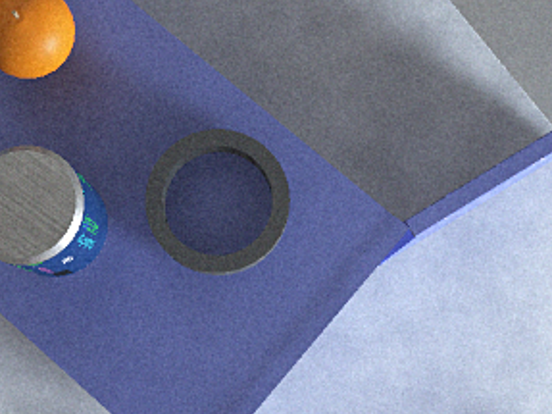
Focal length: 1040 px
the can @ (35, 212) distance from lens: 62.4 centimeters
distance camera to pixel (66, 83): 74.8 centimeters
pixel (210, 24) vs pixel (147, 124) depth delta: 30.7 centimeters
pixel (327, 249) range from camera: 73.3 centimeters
pixel (383, 199) camera range: 102.9 centimeters
farther one between pixel (468, 158) and pixel (243, 239): Pixel (468, 158)
